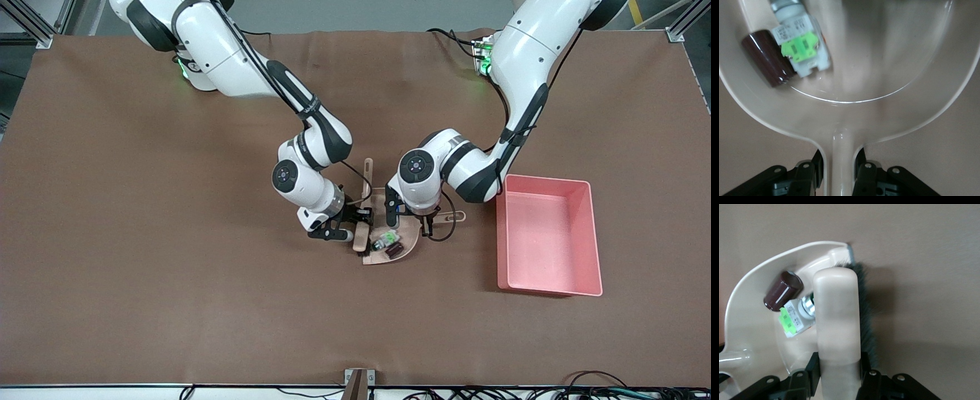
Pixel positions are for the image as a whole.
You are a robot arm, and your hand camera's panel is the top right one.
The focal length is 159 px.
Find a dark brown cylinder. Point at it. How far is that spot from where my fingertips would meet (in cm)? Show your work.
Where the fingertips would meet: pixel (840, 159), depth ≈ 16.4 cm
Dark brown cylinder: pixel (766, 59), depth ≈ 15.7 cm
Ahead = object depth - fingertip depth = 15.7 - 16.4 = -0.7 cm
Right of the fingertips ≈ -7.4 cm
Down from the fingertips ≈ -10.3 cm
Distance = √(ahead² + right² + down²) = √((-0.7)² + (-7.4)² + (-10.3)²) = 12.7 cm
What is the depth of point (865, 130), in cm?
15.7
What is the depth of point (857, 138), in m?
0.15
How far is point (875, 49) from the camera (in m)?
0.17
